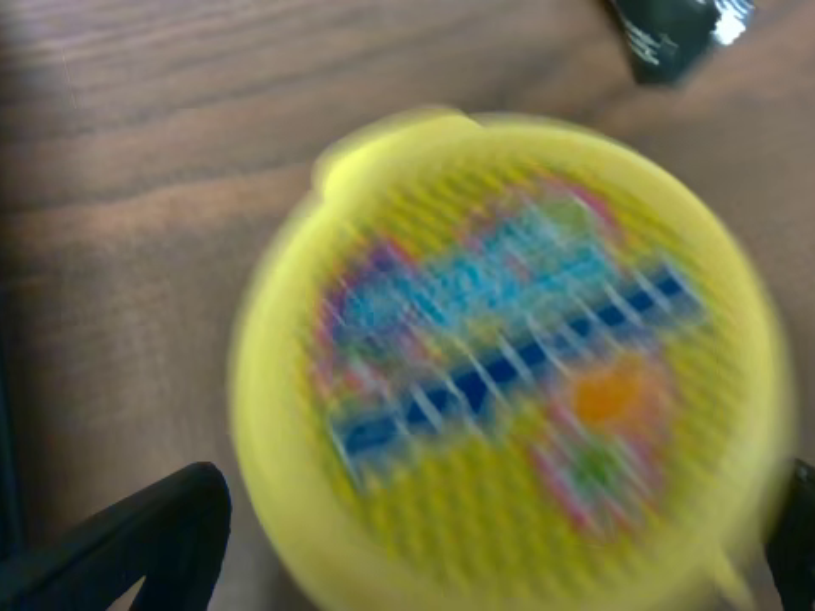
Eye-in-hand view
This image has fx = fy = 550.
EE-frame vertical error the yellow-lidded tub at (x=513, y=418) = Up 43 millimetres
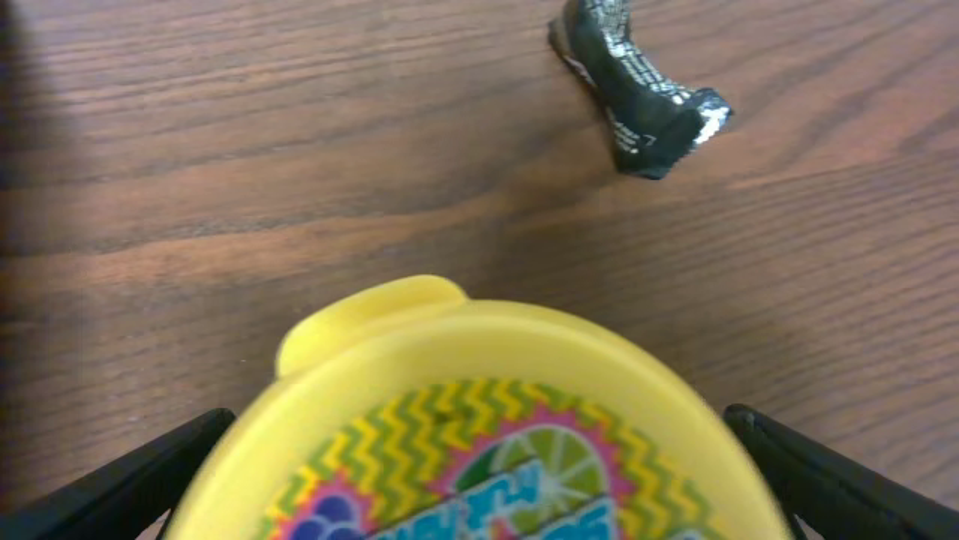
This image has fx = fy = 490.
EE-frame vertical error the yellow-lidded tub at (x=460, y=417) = Up 23 millimetres
